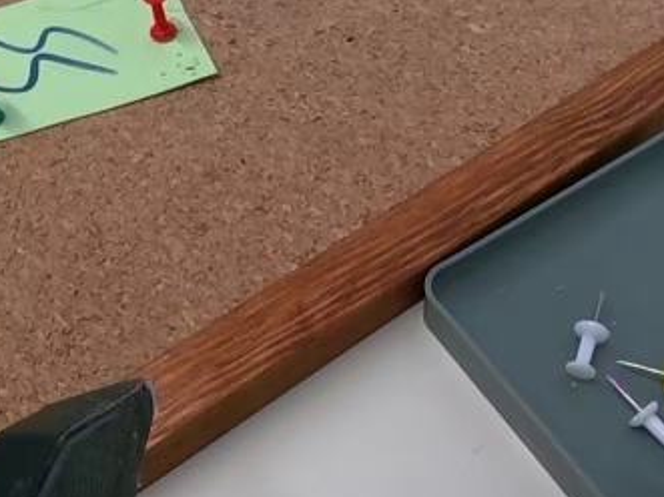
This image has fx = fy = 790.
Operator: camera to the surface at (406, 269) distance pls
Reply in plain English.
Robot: Somewhere near 18.5 cm.
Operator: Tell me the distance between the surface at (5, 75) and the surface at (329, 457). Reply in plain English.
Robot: approx 14.1 cm
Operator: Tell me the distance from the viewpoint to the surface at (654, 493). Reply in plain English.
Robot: Close to 16.4 cm.
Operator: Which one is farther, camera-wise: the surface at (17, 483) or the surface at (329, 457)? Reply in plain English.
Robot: Probably the surface at (329, 457).
